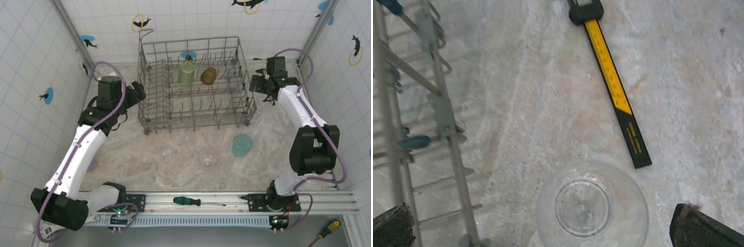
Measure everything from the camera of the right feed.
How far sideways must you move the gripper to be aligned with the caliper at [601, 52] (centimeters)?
right: 6.4
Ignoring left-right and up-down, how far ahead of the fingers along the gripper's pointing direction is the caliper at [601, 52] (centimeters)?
21.3
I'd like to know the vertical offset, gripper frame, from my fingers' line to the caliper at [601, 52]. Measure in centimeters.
up: 1.5
